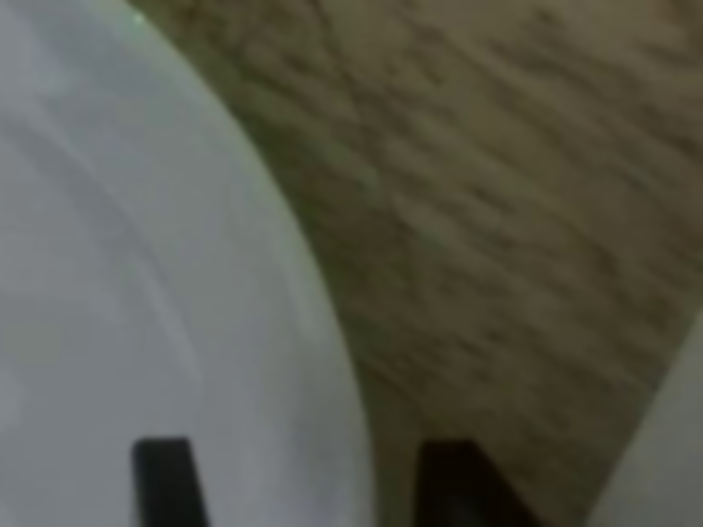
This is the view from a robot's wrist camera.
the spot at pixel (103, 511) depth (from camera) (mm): 207
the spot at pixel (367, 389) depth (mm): 185
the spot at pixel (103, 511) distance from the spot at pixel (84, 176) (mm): 58
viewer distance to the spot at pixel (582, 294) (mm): 167
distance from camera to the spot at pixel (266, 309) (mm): 175
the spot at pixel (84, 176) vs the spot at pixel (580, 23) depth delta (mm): 25
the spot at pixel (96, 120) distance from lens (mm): 177
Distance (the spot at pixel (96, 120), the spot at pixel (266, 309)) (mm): 35
